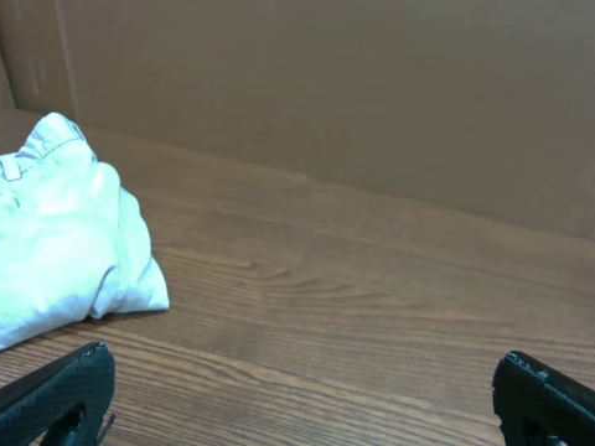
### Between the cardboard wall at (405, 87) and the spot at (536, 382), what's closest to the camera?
the spot at (536, 382)

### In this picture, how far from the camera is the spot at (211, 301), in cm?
35.1 centimetres

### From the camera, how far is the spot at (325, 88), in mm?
549 millimetres

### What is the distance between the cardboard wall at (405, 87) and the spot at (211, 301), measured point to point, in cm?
37.7 centimetres

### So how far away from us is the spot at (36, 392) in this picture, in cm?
7.0 centimetres

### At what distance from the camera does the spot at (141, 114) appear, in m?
0.619 metres

